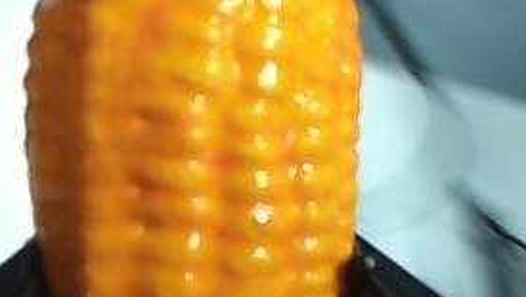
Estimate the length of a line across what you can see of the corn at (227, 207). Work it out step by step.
Actual size: about 4.3 cm
Edge pixels: (33, 207), (356, 207)
Size in the image = 356 - 33 = 323 px
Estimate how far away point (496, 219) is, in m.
0.573
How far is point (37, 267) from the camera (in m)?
0.118
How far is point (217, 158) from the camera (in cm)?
10.4
